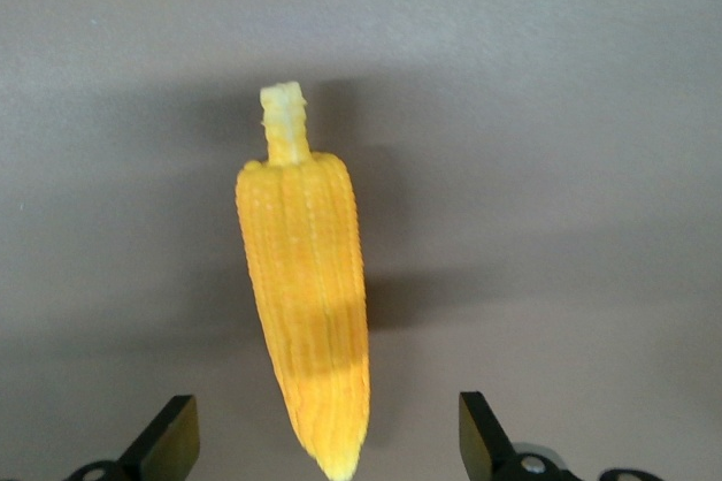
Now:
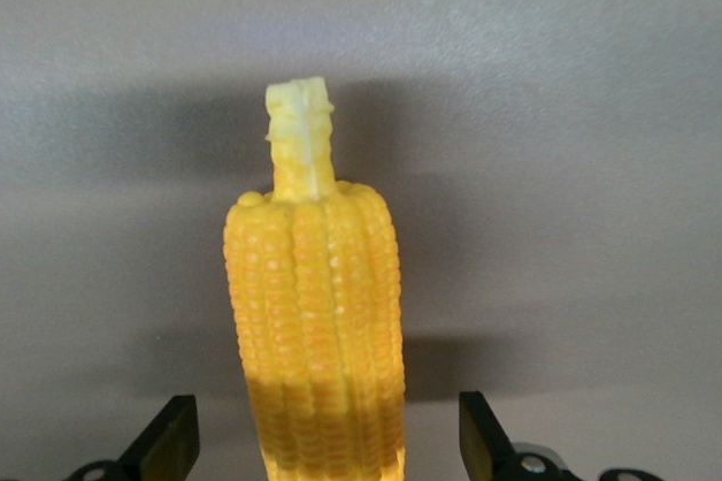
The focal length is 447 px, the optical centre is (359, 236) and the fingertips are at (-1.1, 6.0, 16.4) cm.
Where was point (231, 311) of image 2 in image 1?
[243, 243]
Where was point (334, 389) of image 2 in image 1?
[314, 290]
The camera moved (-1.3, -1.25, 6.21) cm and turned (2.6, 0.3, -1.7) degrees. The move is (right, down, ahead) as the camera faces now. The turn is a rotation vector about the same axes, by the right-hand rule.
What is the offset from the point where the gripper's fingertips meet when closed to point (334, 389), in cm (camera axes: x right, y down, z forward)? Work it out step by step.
In image 1: (314, 290)
Lens distortion: small
Without the rotation = (314, 290) rotated by (-2.6, -0.3, 1.7) degrees = (309, 309)
Disparity in y = 309 - 389 = -80 px
Pixels from centre = 309 - 236 = 73 px
Depth = (focal length * move down - pixels from centre * move ahead) / disparity = (447 * (-1.25) - 73 * 6.21) / (-80) = (-558.75 - 453.33) / (-80) = -1012.08 / (-80) = 12.7 cm
Right of the camera = (x - centre x) * depth / focal length = (334 - 359) * 12.7 / 447 = -0.7 cm
Down from the camera = (y - centre y) * depth / focal length = (389 - 236) * 12.7 / 447 = 4.3 cm
Offset = (right, down, depth) - fingertips = (-0.7, 4.3, 12.7) - (-1.1, 6.0, 16.4) = (0.4, -1.7, -3.7) cm
Between the fingers? no
